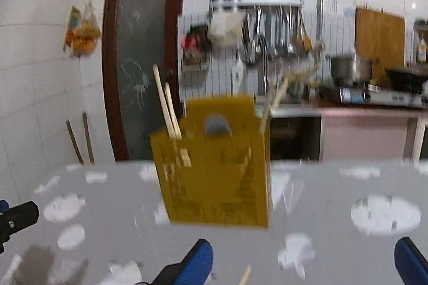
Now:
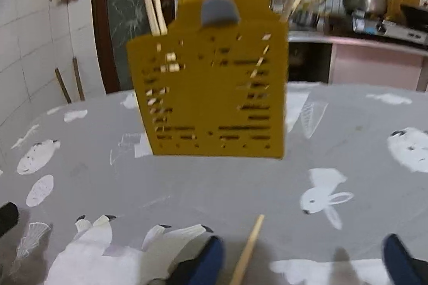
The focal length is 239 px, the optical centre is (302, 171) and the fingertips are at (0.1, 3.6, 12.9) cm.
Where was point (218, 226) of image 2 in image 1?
[219, 275]
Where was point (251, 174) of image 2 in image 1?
[243, 239]
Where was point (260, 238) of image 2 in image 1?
[247, 284]
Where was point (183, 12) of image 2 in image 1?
[190, 112]
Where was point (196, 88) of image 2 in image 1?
[203, 177]
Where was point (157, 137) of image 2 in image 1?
[173, 209]
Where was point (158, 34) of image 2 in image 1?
[174, 136]
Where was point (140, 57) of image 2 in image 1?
[161, 151]
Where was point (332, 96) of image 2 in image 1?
[310, 175]
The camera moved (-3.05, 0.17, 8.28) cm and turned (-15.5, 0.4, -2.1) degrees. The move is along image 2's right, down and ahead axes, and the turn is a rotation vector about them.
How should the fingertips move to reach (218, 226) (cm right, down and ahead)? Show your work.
In image 1: (219, 275)
Lens distortion: too large to triangulate
Depth by eye ≈ 16.8 cm
Right of the camera ≈ -6.3 cm
Down from the camera ≈ 4.1 cm
From the fingertips = (right, down, depth) − fingertips = (-6.3, 4.1, 16.8) − (0.1, 3.6, 12.9) = (-6.4, 0.5, 3.9) cm
Is that point where the fingertips would close? no
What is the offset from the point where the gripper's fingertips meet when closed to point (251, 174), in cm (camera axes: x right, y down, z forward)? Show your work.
In image 1: (243, 239)
Lens distortion: small
Corrected for the turn = (243, 239) rotated by (15.5, -0.4, 2.1) degrees = (242, 171)
Parallax in x = 242 − 251 = -9 px, too small to triangulate
Depth by eye ≈ 21.5 cm
Right of the camera = (x − centre x) × depth ÷ focal length = (251 − 302) × 21.5 ÷ 239 = -4.6 cm
Down from the camera = (y − centre y) × depth ÷ focal length = (174 − 171) × 21.5 ÷ 239 = 0.3 cm
From the fingertips = (right, down, depth) − fingertips = (-4.6, 0.3, 21.5) − (0.1, 3.6, 12.9) = (-4.7, -3.3, 8.6) cm
Is that point where the fingertips would close? no
